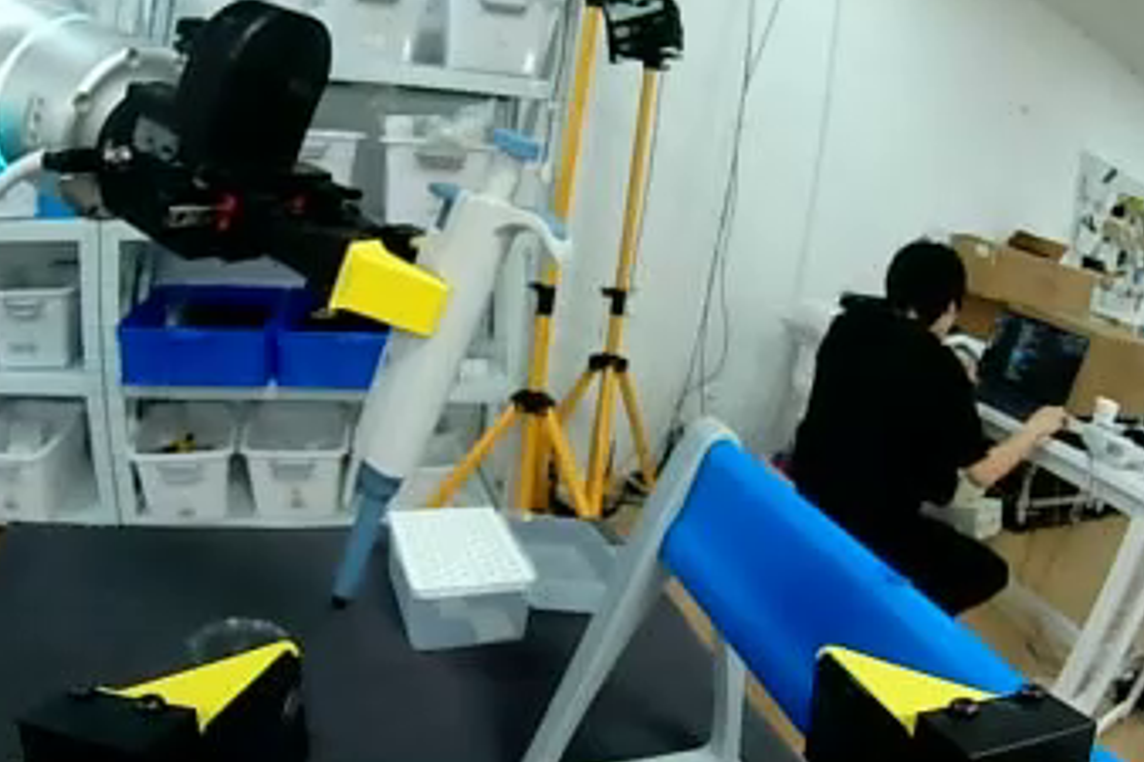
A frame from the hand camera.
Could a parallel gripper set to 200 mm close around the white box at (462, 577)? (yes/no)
Yes

